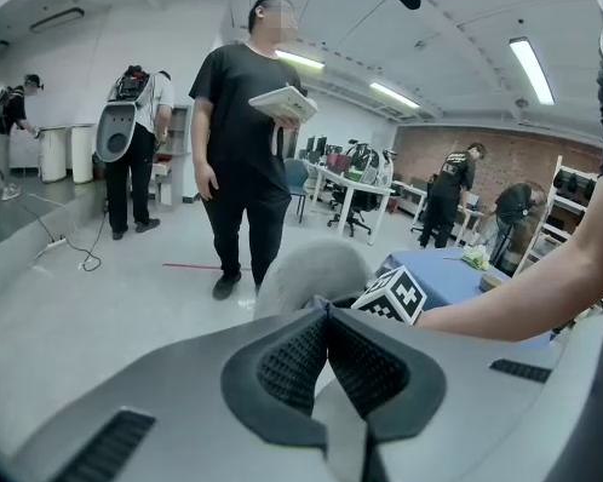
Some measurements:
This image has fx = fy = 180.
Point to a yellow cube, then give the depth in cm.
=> I can't spot any yellow cube.
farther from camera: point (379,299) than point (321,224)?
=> No
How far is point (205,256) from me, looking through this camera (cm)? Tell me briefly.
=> It's about 156 cm away.
